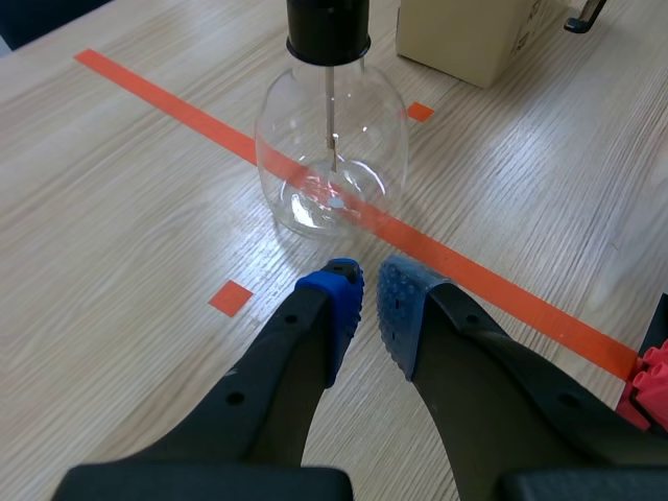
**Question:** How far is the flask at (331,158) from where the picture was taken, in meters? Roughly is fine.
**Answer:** 0.22

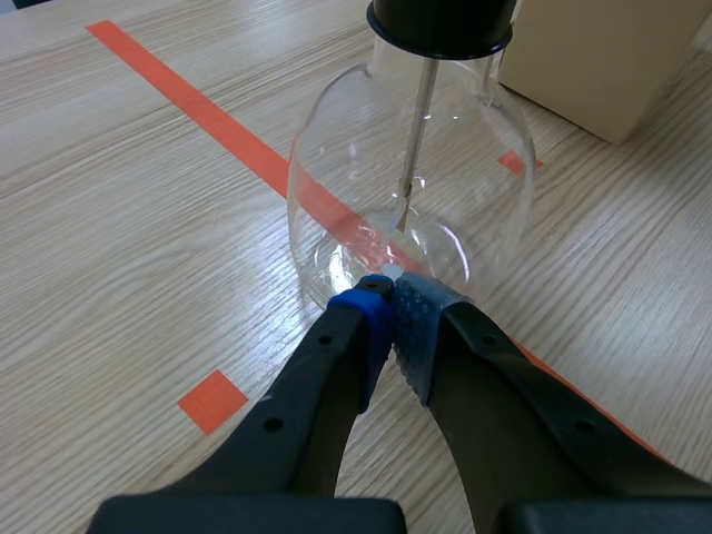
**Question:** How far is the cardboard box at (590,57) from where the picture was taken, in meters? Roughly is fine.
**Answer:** 0.26

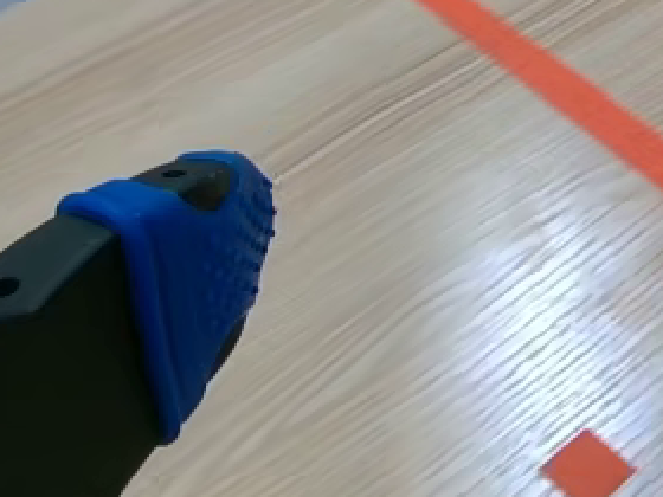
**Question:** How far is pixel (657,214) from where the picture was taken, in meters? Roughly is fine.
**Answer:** 0.32

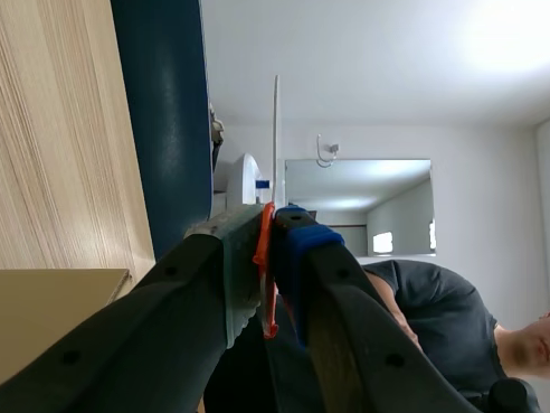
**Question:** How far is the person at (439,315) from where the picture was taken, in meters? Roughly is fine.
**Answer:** 1.00

